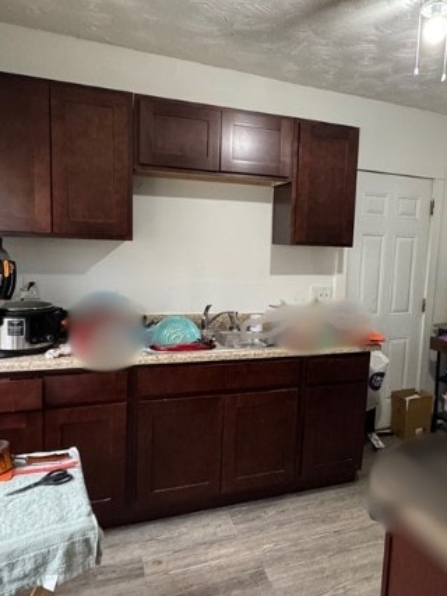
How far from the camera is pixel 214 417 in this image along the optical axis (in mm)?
2267

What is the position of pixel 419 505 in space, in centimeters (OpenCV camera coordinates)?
(29, 30, 59)

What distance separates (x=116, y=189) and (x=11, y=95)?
60 cm

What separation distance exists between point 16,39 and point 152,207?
3.51ft

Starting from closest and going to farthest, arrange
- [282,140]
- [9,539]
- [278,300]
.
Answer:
[9,539] < [282,140] < [278,300]

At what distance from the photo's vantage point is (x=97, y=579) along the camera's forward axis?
1.94m

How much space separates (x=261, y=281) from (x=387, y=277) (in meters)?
1.05

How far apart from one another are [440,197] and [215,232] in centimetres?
186

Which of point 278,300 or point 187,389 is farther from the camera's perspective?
point 278,300

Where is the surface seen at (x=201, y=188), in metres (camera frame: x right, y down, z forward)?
(-0.12, -0.70, 2.68)

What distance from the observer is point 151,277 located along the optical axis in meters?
2.67

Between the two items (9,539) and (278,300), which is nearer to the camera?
(9,539)

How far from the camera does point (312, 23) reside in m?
1.90

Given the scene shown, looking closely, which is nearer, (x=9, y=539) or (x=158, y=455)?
(x=9, y=539)

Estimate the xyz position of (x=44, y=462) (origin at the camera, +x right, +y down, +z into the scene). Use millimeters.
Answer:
(-586, 546, 1522)

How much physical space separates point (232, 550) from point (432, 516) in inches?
69.4

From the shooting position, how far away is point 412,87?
2593 millimetres

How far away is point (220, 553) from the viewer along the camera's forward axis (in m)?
2.06

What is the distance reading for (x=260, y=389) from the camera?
2303 mm

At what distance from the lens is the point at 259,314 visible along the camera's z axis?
2.84 metres

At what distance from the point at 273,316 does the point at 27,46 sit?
1.98 metres

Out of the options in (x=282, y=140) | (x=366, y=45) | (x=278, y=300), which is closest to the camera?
(x=366, y=45)

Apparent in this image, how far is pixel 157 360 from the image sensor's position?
2.14 meters
